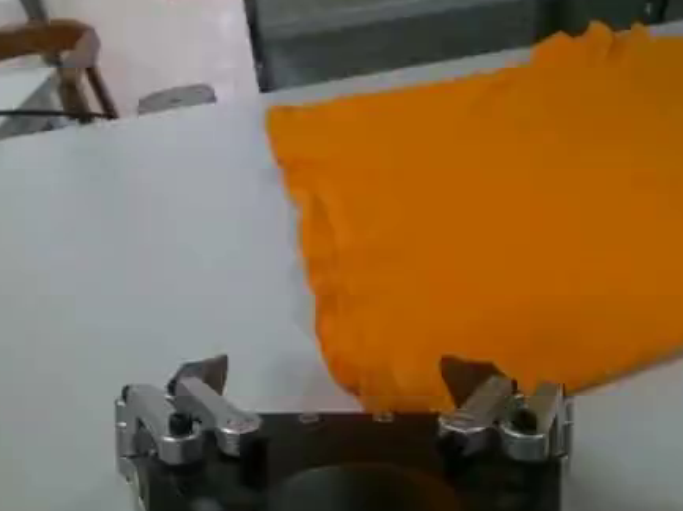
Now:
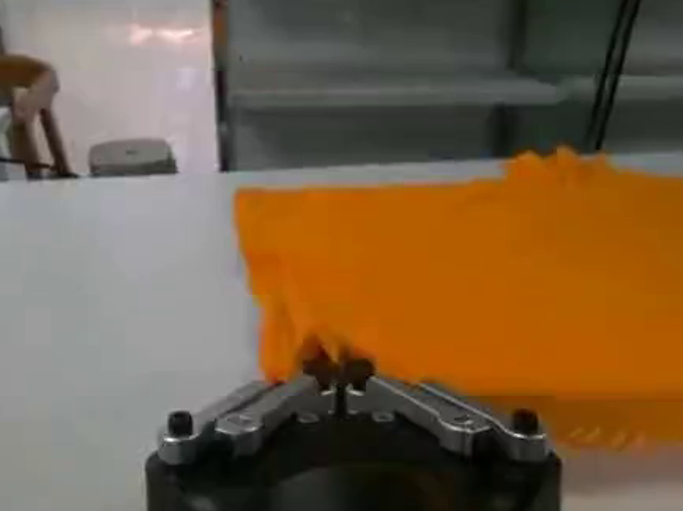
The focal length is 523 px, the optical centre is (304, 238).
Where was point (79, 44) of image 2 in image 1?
[114, 1]
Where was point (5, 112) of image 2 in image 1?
[54, 71]
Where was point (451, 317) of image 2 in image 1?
[471, 191]
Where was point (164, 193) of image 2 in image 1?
[206, 121]
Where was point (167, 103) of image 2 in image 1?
[205, 47]
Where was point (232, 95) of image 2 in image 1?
[265, 27]
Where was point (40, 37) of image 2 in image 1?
[77, 0]
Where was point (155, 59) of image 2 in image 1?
[187, 4]
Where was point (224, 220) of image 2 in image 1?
[258, 135]
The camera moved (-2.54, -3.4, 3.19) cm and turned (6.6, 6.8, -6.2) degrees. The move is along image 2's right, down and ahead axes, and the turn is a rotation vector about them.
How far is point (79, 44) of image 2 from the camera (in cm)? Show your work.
Same point in image 1: (114, 1)
Lens distortion: small
With the camera's turn undone = (114, 1) rotated by (-6.6, -6.8, 6.2) degrees = (76, 39)
Disparity in y = 39 − 44 = -5 px, too small to triangulate
Depth ≈ 168.0 cm
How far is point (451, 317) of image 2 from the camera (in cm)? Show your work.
Same point in image 1: (471, 191)
Lens distortion: small
With the camera's turn undone = (471, 191) rotated by (-6.6, -6.8, 6.2) degrees = (405, 266)
Disparity in y = 266 − 317 = -51 px
Pixels from centre = 266 − 238 = 28 px
Depth = (focal length × move down − pixels from centre × move ahead) / disparity = (523 × (-3.4) − 28 × 3.19) / (-51) = (-1778.2 − 89.32) / (-51) = -1867.52 / (-51) = 36.6 cm
